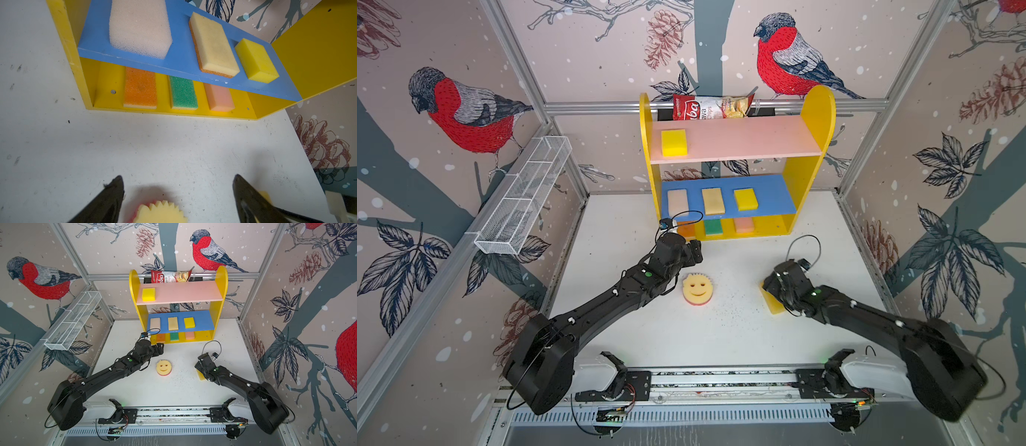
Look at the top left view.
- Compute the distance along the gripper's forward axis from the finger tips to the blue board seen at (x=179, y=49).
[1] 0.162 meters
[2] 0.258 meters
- 1
